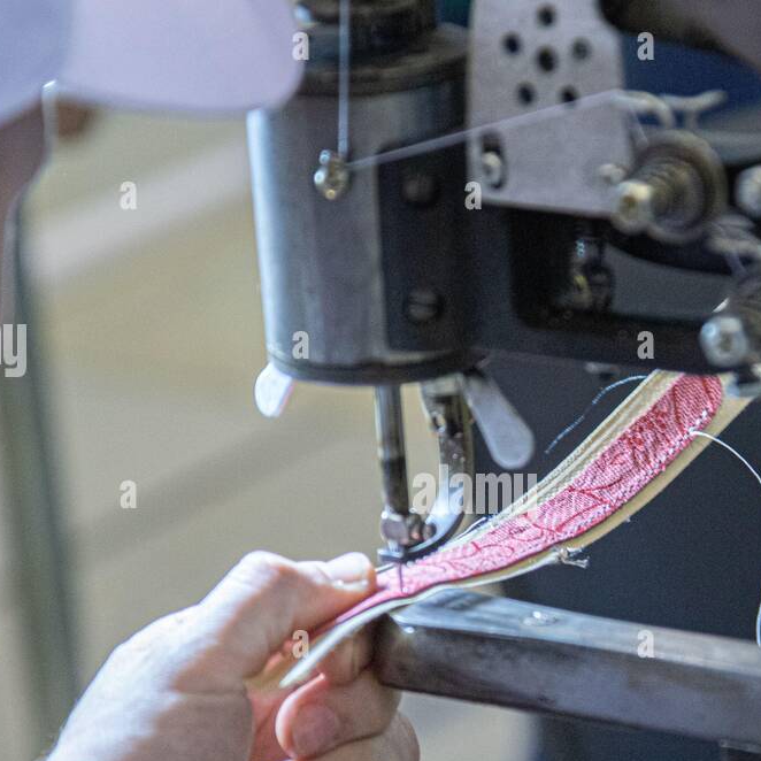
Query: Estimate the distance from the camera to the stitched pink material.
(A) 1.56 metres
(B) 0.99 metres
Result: (B)
